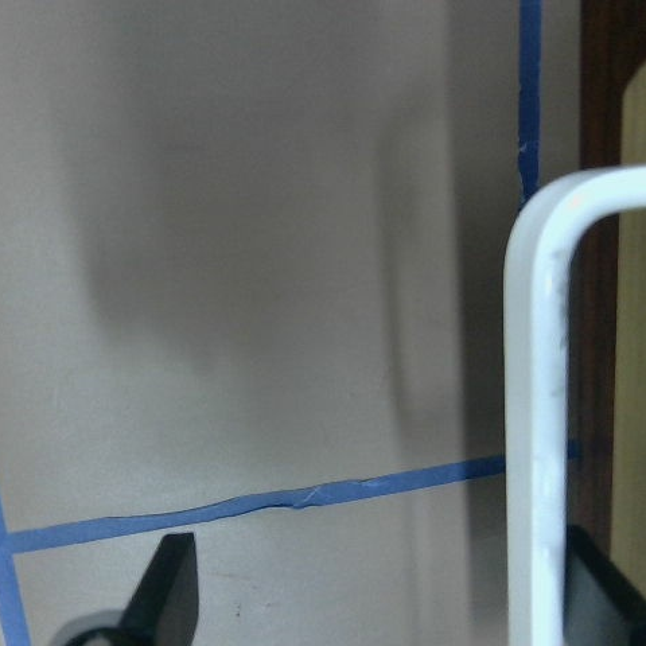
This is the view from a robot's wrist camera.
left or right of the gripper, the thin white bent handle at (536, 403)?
right

